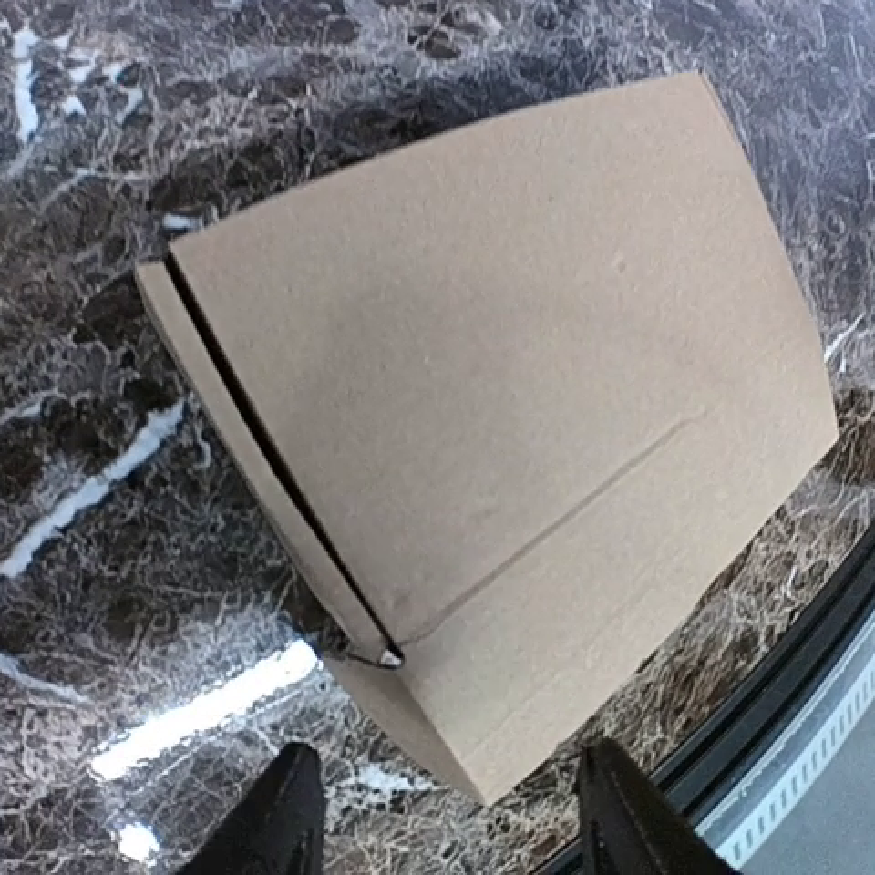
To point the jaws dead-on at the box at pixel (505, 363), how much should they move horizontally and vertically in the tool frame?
1.0 centimeters to the right, 4.8 centimeters up
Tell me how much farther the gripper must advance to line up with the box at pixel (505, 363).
About 6.5 centimeters
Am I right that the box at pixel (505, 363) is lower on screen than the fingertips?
No
